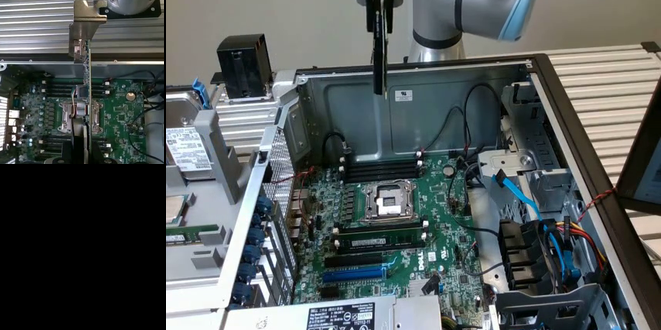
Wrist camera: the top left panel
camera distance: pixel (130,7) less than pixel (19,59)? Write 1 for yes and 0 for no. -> 0
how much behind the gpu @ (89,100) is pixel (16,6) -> 36.2 centimetres
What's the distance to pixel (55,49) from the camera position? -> 48.1 centimetres
